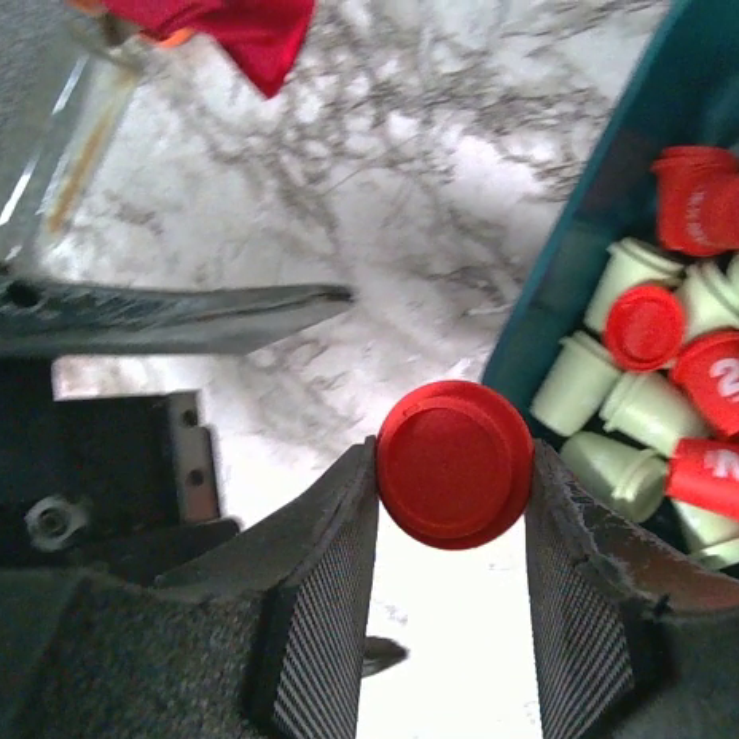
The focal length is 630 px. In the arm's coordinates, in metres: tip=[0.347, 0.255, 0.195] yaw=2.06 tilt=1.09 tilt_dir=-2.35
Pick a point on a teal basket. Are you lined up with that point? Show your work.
Teal basket: pixel (725, 62)
Going straight down, the gripper lands at: (438, 461)
Error right in the picture ≈ 0.054 m
Error up in the picture ≈ 0.176 m
Picture right, in the arm's axes = (cos(yaw), sin(yaw)) = (cos(2.06), sin(2.06)) = (-0.470, 0.883)
Picture up, in the arm's axes = (-sin(yaw), cos(yaw)) = (-0.883, -0.470)
Move = error right × picture right + error up × picture up = 0.054 × (-0.470, 0.883) + 0.176 × (-0.883, -0.470) = (-0.181, -0.035) m
Target = tip + move = (0.347, 0.255) + (-0.181, -0.035) = (0.166, 0.220) m
Distance to move = √((-0.181)² + (-0.035)²) = 0.184 m
Lined up (within 0.02 m)? 0.184 ≥ 0.02, so no
